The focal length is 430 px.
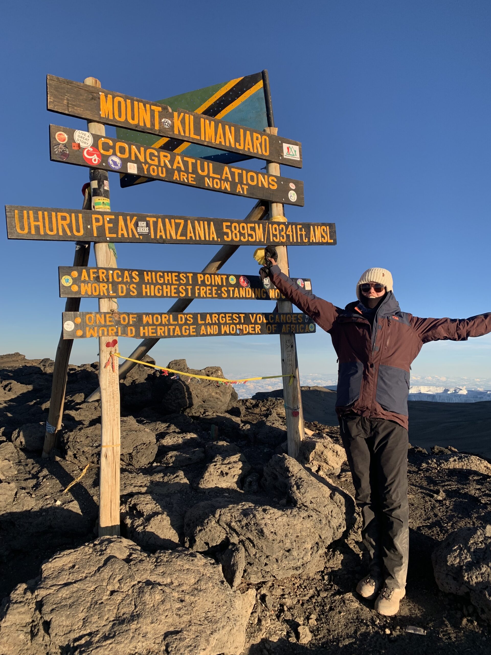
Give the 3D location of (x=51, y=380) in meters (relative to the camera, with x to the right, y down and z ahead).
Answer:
(-4.92, 1.34, 10.83)

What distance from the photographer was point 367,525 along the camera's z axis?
3.80 metres

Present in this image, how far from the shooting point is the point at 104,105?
4.31 metres

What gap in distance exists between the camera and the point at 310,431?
5633 mm

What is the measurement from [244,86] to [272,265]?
8.44 ft

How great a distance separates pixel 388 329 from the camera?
3838mm

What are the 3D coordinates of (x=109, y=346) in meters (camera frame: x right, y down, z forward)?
(-1.37, 0.19, 4.27)

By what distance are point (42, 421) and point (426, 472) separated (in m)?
5.96

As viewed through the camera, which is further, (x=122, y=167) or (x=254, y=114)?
(x=254, y=114)

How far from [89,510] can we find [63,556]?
5.33 ft

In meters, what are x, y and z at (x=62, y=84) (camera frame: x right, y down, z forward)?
(-1.75, -2.32, 4.06)

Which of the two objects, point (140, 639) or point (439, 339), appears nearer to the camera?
point (140, 639)

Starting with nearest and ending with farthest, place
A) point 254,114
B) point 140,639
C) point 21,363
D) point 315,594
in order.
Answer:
point 140,639
point 315,594
point 254,114
point 21,363

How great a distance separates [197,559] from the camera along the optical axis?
3264 mm

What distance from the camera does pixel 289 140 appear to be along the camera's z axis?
18.6 ft

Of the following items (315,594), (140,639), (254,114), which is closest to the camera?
(140,639)

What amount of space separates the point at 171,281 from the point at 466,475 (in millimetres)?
4690

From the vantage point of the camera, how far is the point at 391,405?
373cm

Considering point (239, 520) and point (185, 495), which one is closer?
point (239, 520)

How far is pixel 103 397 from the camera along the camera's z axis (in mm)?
4211

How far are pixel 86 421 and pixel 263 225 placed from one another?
3.80m

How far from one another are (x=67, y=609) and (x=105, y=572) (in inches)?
12.6

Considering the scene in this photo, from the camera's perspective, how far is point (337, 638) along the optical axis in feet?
10.4
